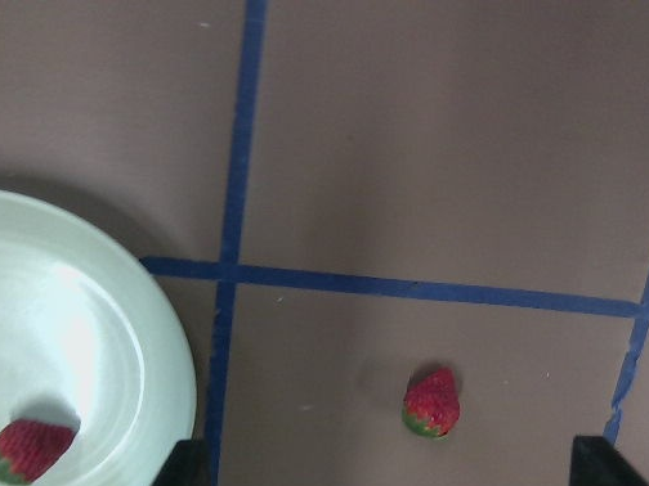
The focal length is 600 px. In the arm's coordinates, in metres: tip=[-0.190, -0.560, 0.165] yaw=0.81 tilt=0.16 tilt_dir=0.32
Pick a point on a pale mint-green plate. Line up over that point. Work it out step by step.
Pale mint-green plate: at (53, 327)
Where the gripper would land: (328, 292)
Gap right in the picture ≈ -0.140 m
Gap up in the picture ≈ -0.009 m
Picture right, in the arm's axes = (cos(yaw), sin(yaw)) = (cos(0.81), sin(0.81)) = (0.689, 0.724)
Picture up, in the arm's axes = (-sin(yaw), cos(yaw)) = (-0.724, 0.689)
Move = gap right × picture right + gap up × picture up = -0.140 × (0.689, 0.724) + (-0.009) × (-0.724, 0.689) = (-0.090, -0.108) m
Target = tip + move = (-0.190, -0.560) + (-0.090, -0.108) = (-0.280, -0.668) m
Length of the move = √((-0.090)² + (-0.108)²) = 0.141 m
Lined up to begin with (within 0.02 m)? 0.141 ≥ 0.02, so no
